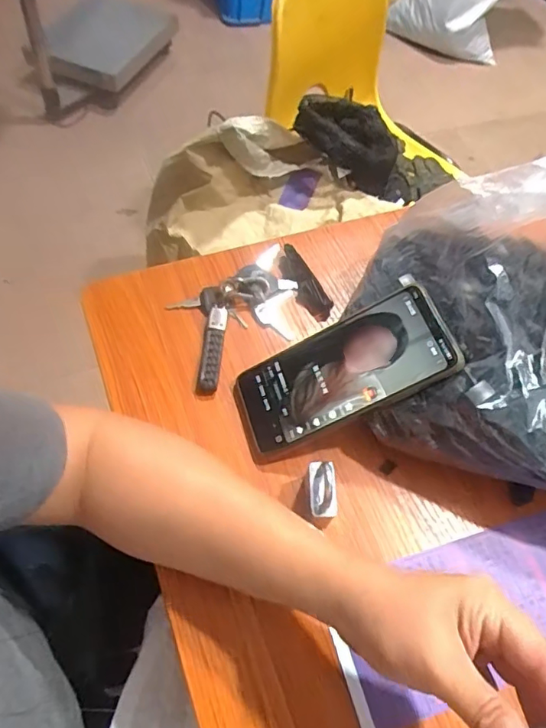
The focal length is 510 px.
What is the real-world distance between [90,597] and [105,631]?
0.114 feet

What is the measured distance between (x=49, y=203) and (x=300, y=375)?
1.250 metres

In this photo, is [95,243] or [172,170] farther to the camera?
[95,243]

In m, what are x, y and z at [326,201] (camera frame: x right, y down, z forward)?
(0.097, -0.292, 0.924)

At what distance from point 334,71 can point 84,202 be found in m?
0.767

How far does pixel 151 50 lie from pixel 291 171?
100.7 centimetres

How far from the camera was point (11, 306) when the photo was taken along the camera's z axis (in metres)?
1.302

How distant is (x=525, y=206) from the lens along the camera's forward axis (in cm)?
36.8

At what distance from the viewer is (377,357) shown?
38.2 centimetres

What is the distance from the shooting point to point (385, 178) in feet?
3.142

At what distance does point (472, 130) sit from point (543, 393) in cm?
164.0

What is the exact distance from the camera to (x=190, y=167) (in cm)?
80.9

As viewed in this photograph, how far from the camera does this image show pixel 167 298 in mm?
474

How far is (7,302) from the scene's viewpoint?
1.289 metres

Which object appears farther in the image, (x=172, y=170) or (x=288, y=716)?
(x=172, y=170)

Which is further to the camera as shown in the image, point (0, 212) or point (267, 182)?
point (0, 212)

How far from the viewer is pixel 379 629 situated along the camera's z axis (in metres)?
0.259

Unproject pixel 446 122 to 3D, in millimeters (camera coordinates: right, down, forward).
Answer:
(571, -792, 1689)

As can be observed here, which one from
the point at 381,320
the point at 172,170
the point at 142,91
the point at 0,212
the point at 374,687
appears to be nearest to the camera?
the point at 374,687

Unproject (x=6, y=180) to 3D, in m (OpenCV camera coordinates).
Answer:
(-0.697, -0.481, 1.346)

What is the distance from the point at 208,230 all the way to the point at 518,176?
0.592 metres

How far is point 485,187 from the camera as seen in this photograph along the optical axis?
39.8cm

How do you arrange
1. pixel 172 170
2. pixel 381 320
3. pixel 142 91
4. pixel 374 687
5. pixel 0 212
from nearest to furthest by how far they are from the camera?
pixel 374 687
pixel 381 320
pixel 172 170
pixel 0 212
pixel 142 91
